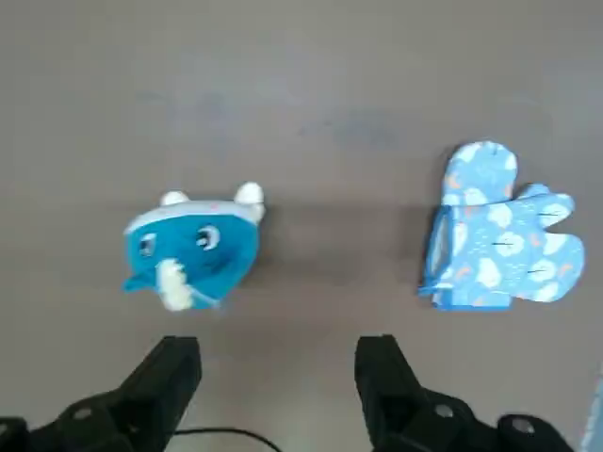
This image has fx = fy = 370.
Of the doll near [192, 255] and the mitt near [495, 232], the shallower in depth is the doll.
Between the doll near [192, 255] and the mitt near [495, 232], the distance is 16.6 inches.
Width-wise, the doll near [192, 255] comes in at 5.5 inches.
